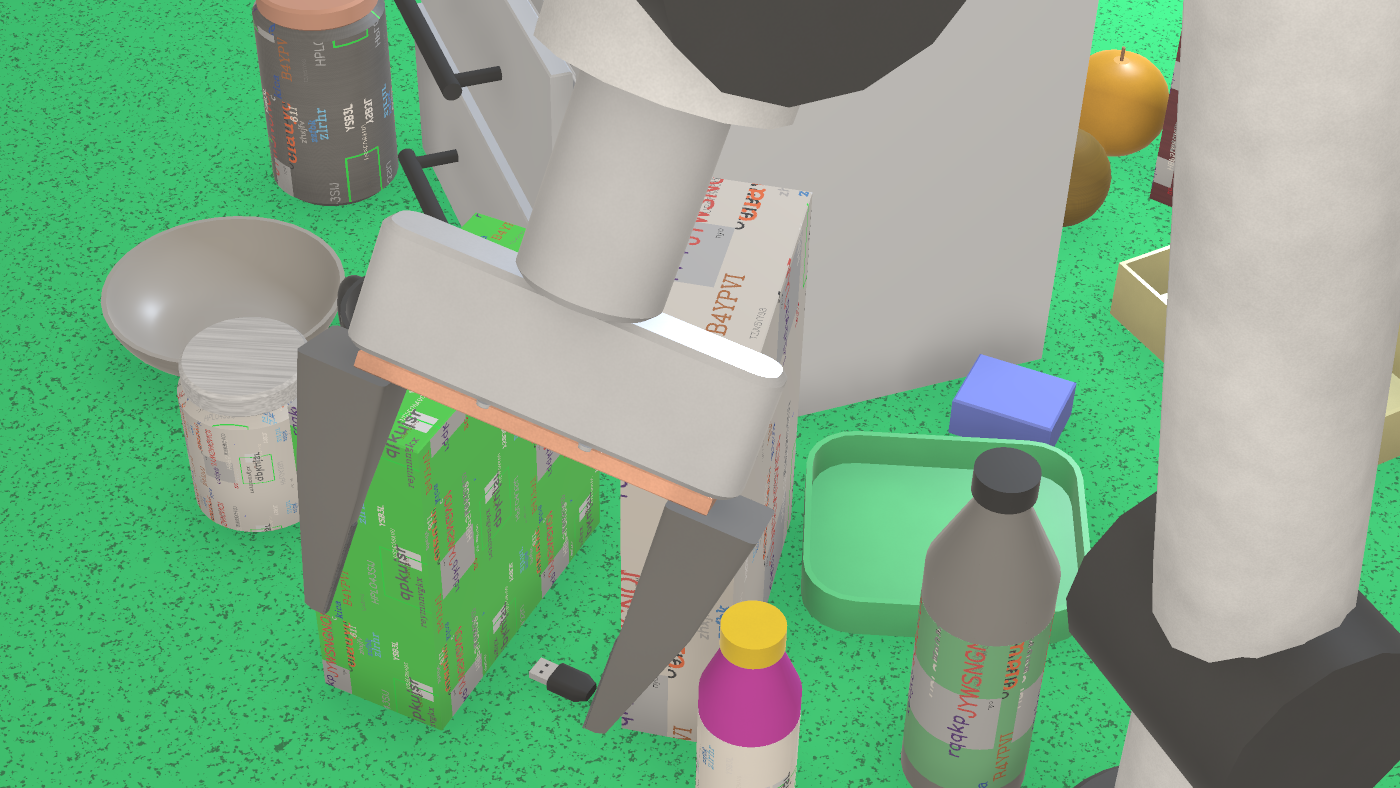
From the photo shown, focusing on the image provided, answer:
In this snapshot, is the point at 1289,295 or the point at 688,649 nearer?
the point at 1289,295

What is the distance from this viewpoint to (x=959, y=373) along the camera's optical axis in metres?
1.325

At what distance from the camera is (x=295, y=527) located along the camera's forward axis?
4.000 ft

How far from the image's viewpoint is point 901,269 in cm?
125.2

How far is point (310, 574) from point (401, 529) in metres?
0.320

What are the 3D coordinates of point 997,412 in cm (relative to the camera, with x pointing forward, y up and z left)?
(126.4, -1.1, -17.2)

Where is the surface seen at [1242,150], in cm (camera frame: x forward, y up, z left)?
(69.0, 7.7, -17.1)

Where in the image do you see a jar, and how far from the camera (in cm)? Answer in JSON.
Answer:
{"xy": [241, 421], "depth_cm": 115.8}

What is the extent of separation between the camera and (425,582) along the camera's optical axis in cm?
104.0

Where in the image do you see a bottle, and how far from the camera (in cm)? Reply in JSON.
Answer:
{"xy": [982, 634], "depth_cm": 99.5}

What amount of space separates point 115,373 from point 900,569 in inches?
19.20

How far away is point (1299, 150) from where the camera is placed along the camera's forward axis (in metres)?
0.680

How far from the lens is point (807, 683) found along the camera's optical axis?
1.140 metres

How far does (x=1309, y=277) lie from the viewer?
71.5 centimetres

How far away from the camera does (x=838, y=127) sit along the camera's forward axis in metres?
1.169

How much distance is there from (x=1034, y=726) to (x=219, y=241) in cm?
59.8

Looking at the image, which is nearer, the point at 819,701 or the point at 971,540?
the point at 971,540

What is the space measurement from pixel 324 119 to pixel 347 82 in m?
0.030

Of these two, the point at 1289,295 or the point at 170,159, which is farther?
the point at 170,159
